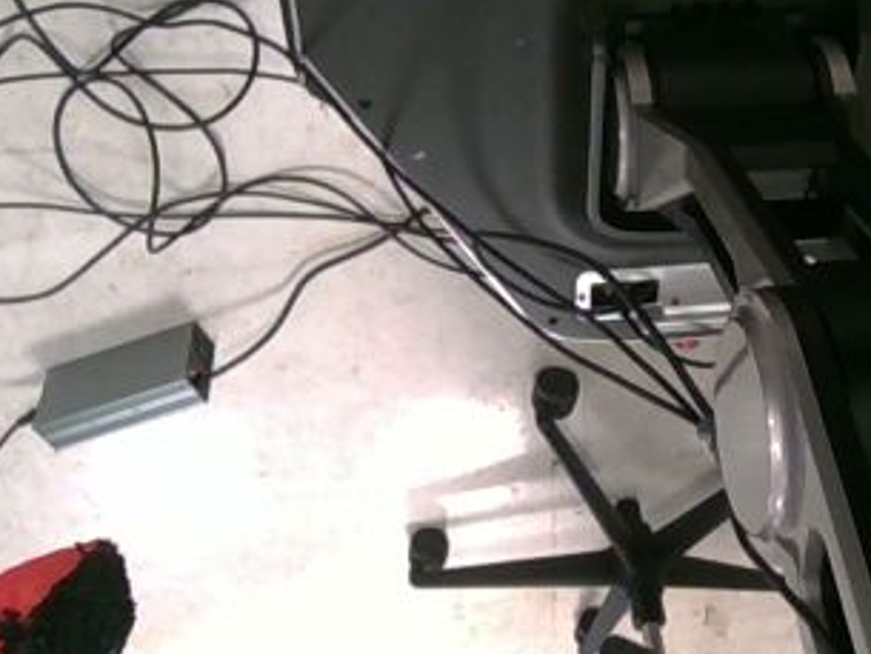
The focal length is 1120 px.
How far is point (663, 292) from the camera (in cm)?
93.0
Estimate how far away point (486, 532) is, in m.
1.69
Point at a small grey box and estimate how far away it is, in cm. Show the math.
Location: (129, 384)
Edges: (36, 413), (212, 356)
Size in the image = √((212 - 36)² + (413 - 356)²) = 185 px
Physical size ≈ 22.0 cm
Depth = focal length × physical size / size in the image = 1120 × 22.0 / 185 = 133.2 cm
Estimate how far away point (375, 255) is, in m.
1.30
